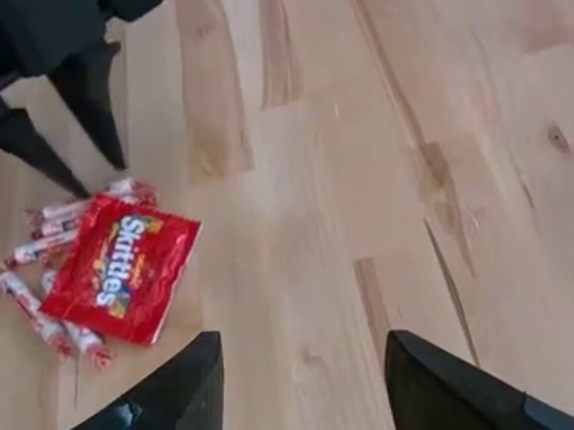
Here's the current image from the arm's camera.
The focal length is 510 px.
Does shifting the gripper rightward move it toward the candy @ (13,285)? No
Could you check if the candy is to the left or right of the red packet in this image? Left
